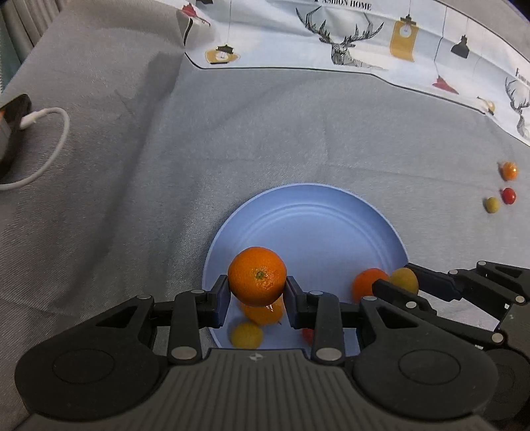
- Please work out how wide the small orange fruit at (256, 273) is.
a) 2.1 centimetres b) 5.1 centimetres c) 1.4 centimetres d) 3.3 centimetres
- d
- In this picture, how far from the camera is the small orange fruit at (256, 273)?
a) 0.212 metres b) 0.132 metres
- b
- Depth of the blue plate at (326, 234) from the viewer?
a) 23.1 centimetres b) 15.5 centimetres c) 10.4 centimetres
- a
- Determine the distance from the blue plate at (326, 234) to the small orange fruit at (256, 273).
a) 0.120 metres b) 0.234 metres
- a
